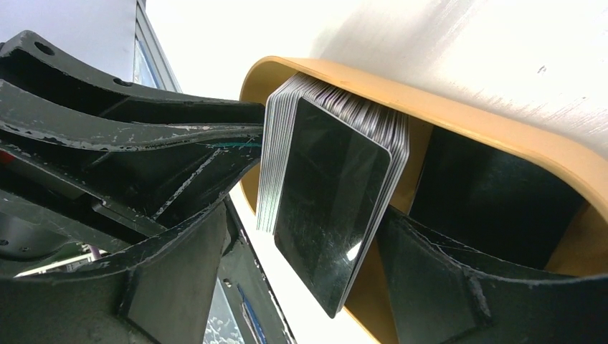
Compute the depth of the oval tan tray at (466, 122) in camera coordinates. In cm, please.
Approximately 9.7 cm.
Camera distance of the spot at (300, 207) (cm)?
Approximately 13.7 cm.
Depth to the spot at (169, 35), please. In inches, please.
Approximately 15.4 in.
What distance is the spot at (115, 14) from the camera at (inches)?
Approximately 19.1 in.
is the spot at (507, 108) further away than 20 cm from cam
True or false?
False.
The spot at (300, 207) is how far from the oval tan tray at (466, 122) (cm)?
Approximately 7.3 cm.
